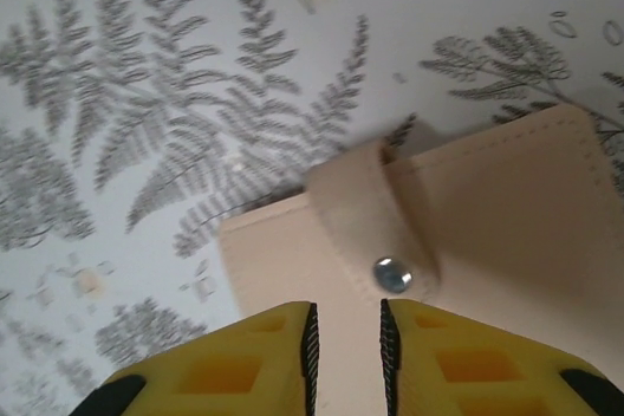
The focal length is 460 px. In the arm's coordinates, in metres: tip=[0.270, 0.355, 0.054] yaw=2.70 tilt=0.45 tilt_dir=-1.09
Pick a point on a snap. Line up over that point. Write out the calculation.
Snap: at (392, 274)
Going straight down, the gripper lands at: (382, 272)
Offset right in the picture ≈ 0.003 m
Offset up in the picture ≈ 0.000 m
Picture right, in the arm's axes = (cos(yaw), sin(yaw)) = (cos(2.70), sin(2.70)) = (-0.904, 0.427)
Picture up, in the arm's axes = (-sin(yaw), cos(yaw)) = (-0.427, -0.904)
Move = offset right × picture right + offset up × picture up = 0.003 × (-0.904, 0.427) + 0.000 × (-0.427, -0.904) = (-0.003, 0.001) m
Goal = tip + move = (0.270, 0.355) + (-0.003, 0.001) = (0.267, 0.356) m
Distance to move = √((-0.003)² + 0.001²) = 0.003 m
Lined up already (within 0.02 m)? 0.003 < 0.02, so yes
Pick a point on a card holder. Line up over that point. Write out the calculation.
Card holder: at (519, 229)
Going straight down, the gripper lands at: (382, 272)
Offset right in the picture ≈ 0.032 m
Offset up in the picture ≈ 0.013 m
Picture right, in the arm's axes = (cos(yaw), sin(yaw)) = (cos(2.70), sin(2.70)) = (-0.904, 0.427)
Picture up, in the arm's axes = (-sin(yaw), cos(yaw)) = (-0.427, -0.904)
Move = offset right × picture right + offset up × picture up = 0.032 × (-0.904, 0.427) + 0.013 × (-0.427, -0.904) = (-0.034, 0.002) m
Goal = tip + move = (0.270, 0.355) + (-0.034, 0.002) = (0.236, 0.357) m
Distance to move = √((-0.034)² + 0.002²) = 0.034 m
Lined up already (within 0.02 m)? 0.034 ≥ 0.02, so no
